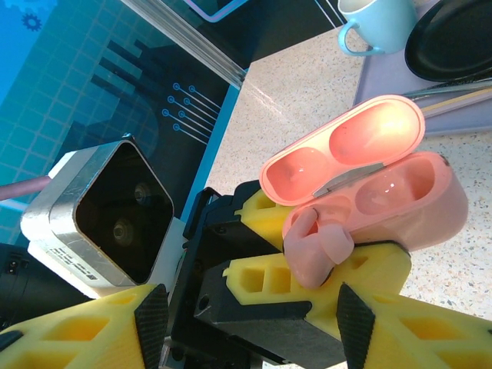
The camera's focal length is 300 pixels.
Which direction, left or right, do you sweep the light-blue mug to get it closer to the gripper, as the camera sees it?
Left
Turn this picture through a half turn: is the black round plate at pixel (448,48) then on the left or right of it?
Left
